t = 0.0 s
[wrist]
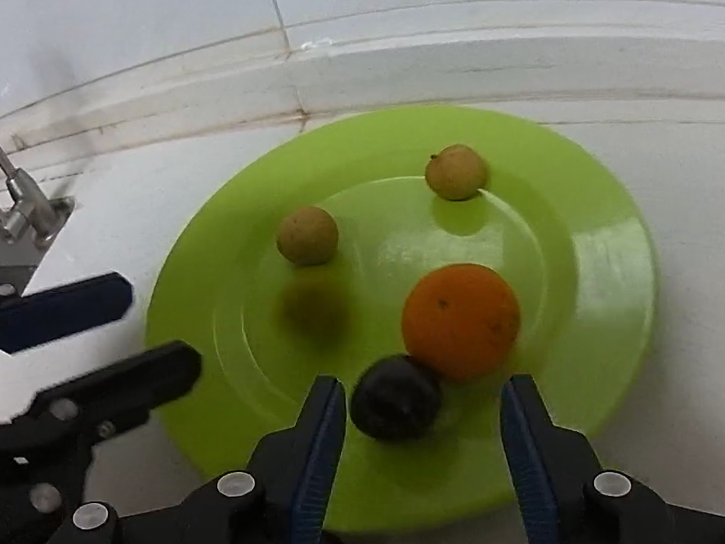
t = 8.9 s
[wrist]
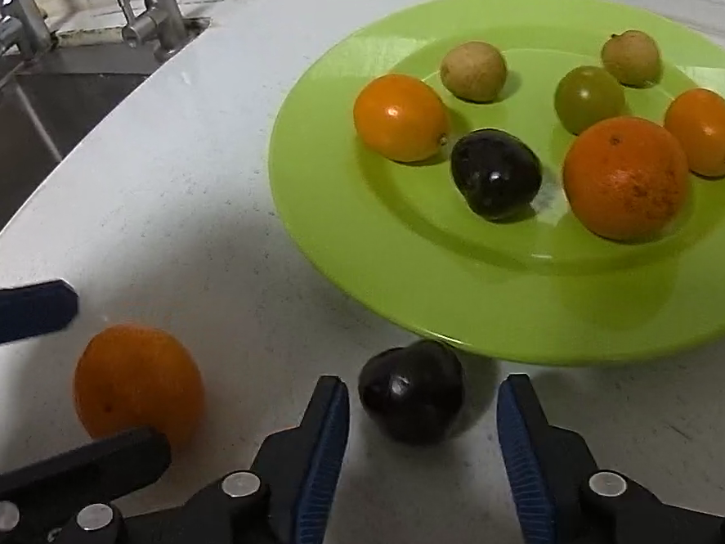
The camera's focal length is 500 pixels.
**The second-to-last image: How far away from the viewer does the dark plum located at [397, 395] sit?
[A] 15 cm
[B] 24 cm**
[A] 15 cm

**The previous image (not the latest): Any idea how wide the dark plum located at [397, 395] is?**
3 cm

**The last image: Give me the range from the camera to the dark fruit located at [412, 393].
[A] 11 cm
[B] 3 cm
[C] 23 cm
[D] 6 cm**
[A] 11 cm

